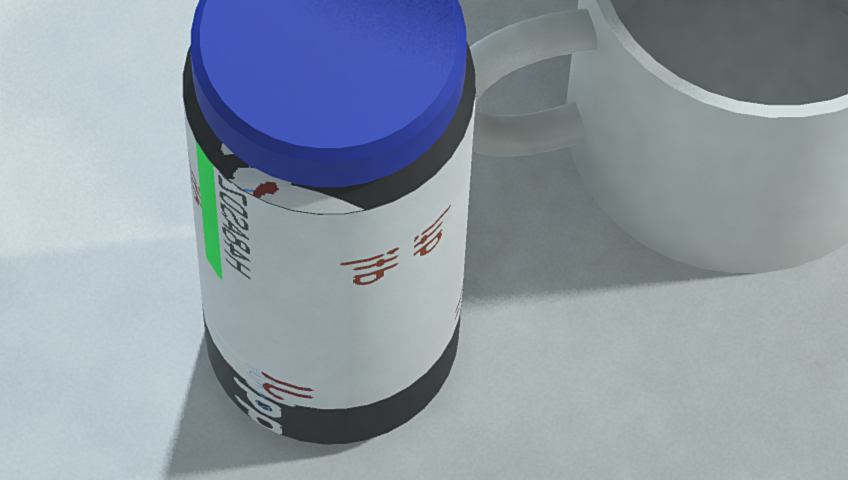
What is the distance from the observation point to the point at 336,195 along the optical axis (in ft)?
2.23

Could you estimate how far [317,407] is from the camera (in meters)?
0.77

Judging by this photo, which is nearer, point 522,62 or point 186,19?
point 522,62

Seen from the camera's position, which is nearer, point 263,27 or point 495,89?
point 263,27

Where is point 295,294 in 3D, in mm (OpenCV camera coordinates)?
(-28, 12, 716)

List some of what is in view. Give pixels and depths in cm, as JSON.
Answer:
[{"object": "jar", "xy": [330, 205], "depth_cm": 67.9}]

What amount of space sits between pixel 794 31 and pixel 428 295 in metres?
0.15

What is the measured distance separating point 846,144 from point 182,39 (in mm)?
178

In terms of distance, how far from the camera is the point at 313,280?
2.323 ft

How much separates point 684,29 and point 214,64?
20.2 cm

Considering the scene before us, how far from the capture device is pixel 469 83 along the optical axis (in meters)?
0.69

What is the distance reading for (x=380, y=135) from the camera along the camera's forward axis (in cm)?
66.5

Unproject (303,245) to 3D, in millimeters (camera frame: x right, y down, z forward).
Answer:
(-25, 1, 694)

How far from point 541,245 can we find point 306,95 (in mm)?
161

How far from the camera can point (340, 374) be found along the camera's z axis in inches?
29.58

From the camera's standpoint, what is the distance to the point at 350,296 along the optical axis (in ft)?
2.35

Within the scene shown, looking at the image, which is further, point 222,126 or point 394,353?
point 394,353

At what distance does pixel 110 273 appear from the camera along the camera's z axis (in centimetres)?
81.3
